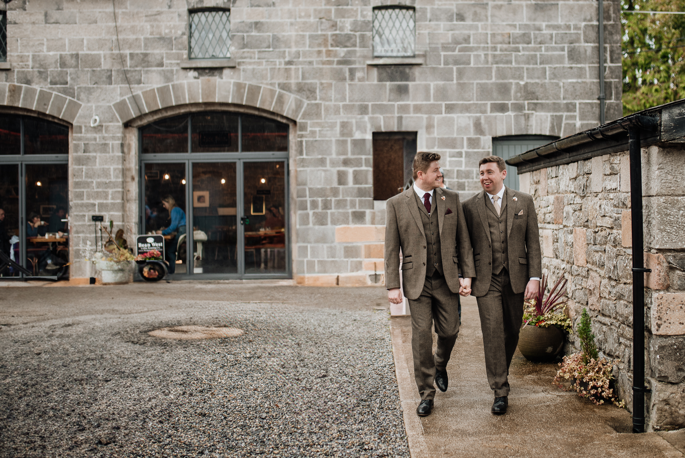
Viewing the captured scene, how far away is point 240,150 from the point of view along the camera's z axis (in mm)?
11648

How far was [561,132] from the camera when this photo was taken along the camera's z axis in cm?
1116

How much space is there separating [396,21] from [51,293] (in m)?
8.69

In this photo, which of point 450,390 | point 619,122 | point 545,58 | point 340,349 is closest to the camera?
point 619,122

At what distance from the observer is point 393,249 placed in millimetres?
4145

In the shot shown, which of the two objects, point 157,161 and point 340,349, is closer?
point 340,349

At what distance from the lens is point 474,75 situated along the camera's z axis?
11109mm

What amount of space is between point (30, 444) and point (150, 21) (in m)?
9.82

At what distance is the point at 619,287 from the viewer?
407cm

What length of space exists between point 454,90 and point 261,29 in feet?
13.7

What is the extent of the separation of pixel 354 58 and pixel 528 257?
804 cm

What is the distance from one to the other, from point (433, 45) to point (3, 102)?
29.6ft

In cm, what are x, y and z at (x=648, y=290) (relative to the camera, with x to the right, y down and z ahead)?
(207, 42, 367)

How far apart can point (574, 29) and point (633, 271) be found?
9.06 meters

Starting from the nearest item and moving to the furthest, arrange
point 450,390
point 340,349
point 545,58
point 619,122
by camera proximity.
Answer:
point 619,122
point 450,390
point 340,349
point 545,58

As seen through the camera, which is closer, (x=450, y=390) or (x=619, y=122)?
(x=619, y=122)

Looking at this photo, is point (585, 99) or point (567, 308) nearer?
point (567, 308)

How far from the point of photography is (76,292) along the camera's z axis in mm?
10227

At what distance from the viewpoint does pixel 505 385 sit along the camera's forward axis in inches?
157

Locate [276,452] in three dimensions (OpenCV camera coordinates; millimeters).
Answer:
(-416, 1406, 3404)

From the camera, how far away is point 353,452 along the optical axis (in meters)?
3.39

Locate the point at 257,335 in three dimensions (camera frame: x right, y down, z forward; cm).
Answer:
(-102, 128, 649)

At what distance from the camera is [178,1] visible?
1128 centimetres
